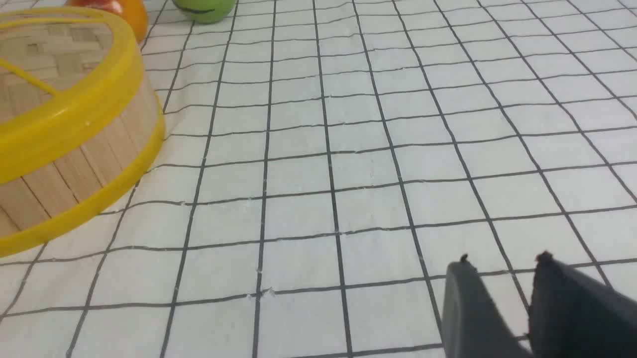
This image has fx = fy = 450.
Q1. Check if point (x=555, y=63) is closer to camera than point (x=181, y=218). Write 1 for yes and 0 for no.
A1. 0

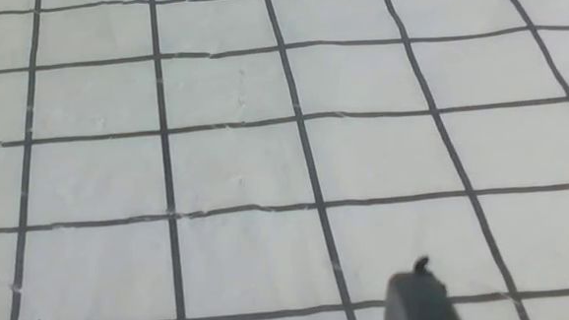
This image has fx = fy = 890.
Q2. Check if point (x=94, y=200) is closer to camera than point (x=63, y=1). Write 1 for yes and 0 for no.
A2. 1

